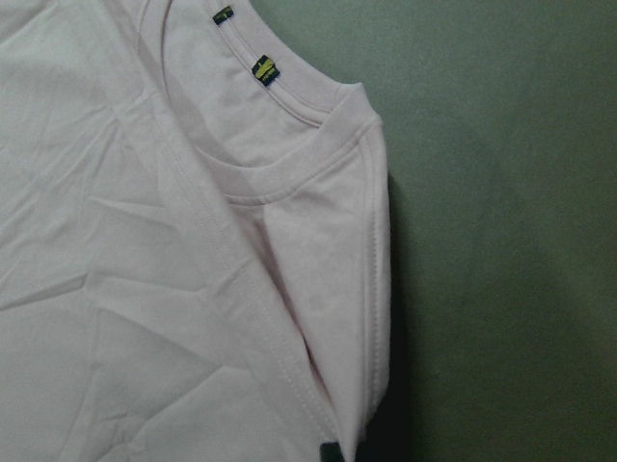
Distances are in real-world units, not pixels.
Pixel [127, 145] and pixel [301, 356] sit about 16.2 centimeters from each other.
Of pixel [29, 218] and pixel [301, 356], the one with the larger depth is pixel [29, 218].
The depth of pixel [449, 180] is 21.0 centimeters.
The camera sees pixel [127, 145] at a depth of 26.2 centimeters.
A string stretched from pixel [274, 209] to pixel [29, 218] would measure 16.0 centimeters.
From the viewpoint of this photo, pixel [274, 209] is 23.0 centimeters away.
